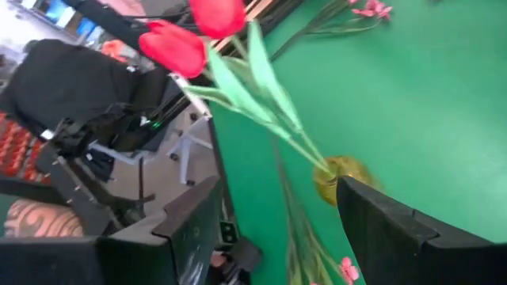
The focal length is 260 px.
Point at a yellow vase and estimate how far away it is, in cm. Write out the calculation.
Pixel: (345, 165)
Edges: (316, 188), (365, 165)
Span in pixels = sqrt((365 - 316)^2 + (188 - 165)^2) = 54 px
Physical span: about 6.2 cm
Distance = focal length * physical span / span in pixels = 260 * 6.2 / 54 = 29.9 cm
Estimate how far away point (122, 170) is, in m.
2.83
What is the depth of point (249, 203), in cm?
48.7
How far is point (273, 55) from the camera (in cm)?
60.5
